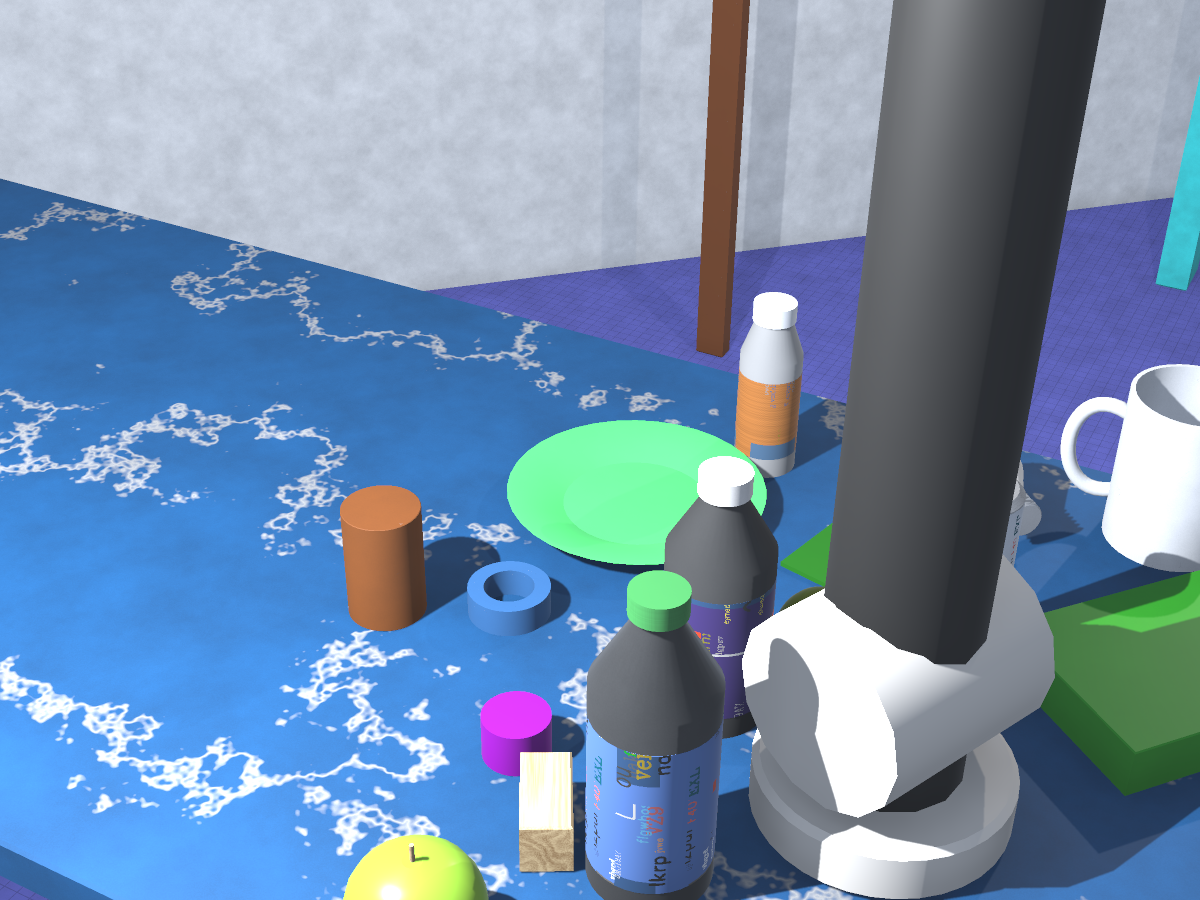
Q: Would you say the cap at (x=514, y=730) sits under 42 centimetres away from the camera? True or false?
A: False
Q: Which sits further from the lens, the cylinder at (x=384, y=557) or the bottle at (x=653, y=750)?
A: The cylinder
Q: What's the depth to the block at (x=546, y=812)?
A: 85.5 centimetres
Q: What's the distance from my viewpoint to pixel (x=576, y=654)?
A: 101.3 centimetres
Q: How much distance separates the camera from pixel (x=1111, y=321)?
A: 329.5 centimetres
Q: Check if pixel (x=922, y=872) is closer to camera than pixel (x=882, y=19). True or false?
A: True
